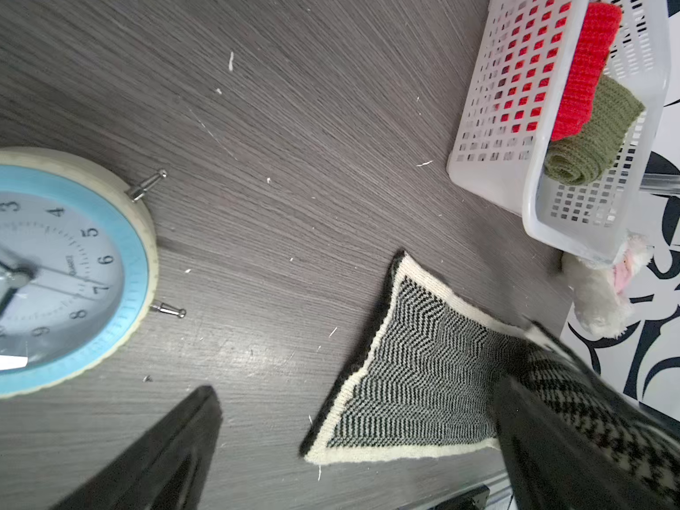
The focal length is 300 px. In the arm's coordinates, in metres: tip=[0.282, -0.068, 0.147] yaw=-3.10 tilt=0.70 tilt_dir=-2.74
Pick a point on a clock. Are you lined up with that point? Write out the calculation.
Clock: at (42, 250)
Where the gripper would land if lowered vertically: (226, 280)
Gap right in the image ≈ -0.073 m
Gap up in the image ≈ 0.043 m
Image right, in the arm's axes = (cos(yaw), sin(yaw)) = (cos(-3.10), sin(-3.10)) = (-0.999, -0.042)
Image up, in the arm's axes = (-sin(yaw), cos(yaw)) = (0.042, -0.999)
Move = gap right * image right + gap up * image up = -0.073 * (-0.999, -0.042) + 0.043 * (0.042, -0.999) = (0.075, -0.040) m
Goal = tip + move = (0.282, -0.068) + (0.075, -0.040) = (0.357, -0.108) m
Length of the move = sqrt(0.075^2 + (-0.040)^2) = 0.085 m
Lined up (within 0.02 m)? 0.085 >= 0.02, so no
